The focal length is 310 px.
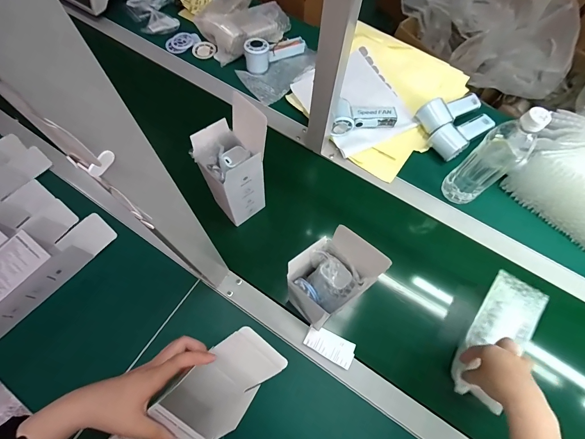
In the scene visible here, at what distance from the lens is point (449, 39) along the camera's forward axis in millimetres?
1422

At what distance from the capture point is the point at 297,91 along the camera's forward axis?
694mm

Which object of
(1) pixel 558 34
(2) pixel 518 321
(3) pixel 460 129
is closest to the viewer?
(2) pixel 518 321

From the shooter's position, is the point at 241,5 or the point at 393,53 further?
the point at 241,5

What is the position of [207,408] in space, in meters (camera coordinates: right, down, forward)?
(-0.113, 0.251, 0.410)

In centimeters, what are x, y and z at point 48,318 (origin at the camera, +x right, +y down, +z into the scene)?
(-41.4, 16.8, 51.3)

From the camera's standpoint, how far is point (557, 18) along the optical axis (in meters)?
1.062

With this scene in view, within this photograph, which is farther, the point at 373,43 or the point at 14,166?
the point at 373,43

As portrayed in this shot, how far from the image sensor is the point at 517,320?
1.622 ft

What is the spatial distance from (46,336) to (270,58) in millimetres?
703

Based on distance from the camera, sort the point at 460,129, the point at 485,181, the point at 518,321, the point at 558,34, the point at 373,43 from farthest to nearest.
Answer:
the point at 558,34 → the point at 373,43 → the point at 460,129 → the point at 485,181 → the point at 518,321

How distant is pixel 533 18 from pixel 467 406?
136.7cm

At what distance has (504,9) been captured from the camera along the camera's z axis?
1.173 metres

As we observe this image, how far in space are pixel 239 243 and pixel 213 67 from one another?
0.432m

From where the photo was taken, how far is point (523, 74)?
113.9 cm

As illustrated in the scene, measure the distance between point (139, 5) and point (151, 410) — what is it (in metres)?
0.921

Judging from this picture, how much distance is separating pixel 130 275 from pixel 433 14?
1.610m

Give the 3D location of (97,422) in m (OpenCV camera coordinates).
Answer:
(-0.197, 0.205, 0.309)

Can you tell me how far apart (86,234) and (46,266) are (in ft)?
0.305

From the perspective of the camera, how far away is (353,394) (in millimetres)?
499

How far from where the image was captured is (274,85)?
705 millimetres

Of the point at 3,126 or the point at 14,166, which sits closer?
the point at 14,166

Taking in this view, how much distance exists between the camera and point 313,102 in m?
0.542
